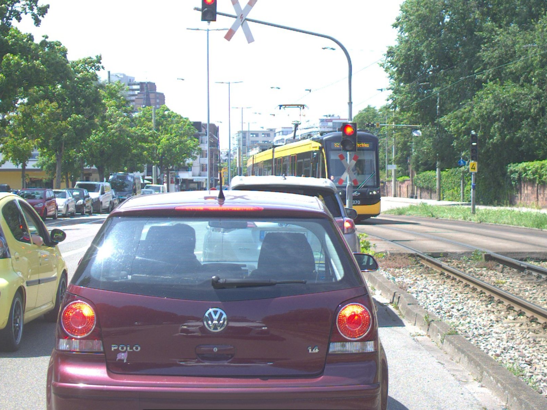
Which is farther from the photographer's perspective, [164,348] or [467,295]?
[467,295]

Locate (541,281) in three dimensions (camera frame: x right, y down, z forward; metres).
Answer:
(4.39, 1.24, 19.19)

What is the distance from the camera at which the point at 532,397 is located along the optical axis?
797 centimetres

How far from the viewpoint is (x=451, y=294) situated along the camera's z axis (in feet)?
54.3

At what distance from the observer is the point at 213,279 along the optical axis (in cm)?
557

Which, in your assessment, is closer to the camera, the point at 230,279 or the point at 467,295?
the point at 230,279

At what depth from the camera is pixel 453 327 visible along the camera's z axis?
11886 millimetres

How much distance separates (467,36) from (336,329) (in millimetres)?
71458

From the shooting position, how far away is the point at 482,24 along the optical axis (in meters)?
71.3

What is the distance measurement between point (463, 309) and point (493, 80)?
59.5 m

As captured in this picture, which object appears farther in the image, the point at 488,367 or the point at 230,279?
the point at 488,367

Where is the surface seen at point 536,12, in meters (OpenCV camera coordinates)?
(15.57, -11.36, 69.39)

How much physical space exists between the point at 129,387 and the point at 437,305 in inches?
388

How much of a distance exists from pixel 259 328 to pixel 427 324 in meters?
8.07

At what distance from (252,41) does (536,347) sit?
64.4ft

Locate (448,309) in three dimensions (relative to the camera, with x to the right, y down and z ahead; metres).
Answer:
(2.16, 1.28, 14.50)

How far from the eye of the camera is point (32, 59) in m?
48.3

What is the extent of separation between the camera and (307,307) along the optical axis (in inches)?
207

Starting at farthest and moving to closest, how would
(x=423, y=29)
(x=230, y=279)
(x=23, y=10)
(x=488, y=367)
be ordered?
(x=423, y=29), (x=23, y=10), (x=488, y=367), (x=230, y=279)

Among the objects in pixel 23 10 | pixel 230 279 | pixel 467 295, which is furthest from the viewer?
pixel 23 10

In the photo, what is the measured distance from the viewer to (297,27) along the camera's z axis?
29911 mm

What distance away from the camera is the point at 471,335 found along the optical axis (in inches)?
451

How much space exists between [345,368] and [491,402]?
143 inches
